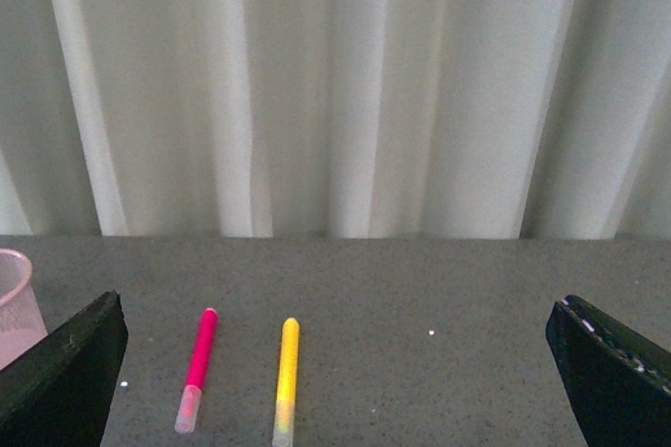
in-hand camera vertical offset from the tool axis to the pink pen	Down by 0.293 m
L/R of the pink pen w.r.t. gripper	Left
the pink pen depth	0.423 m
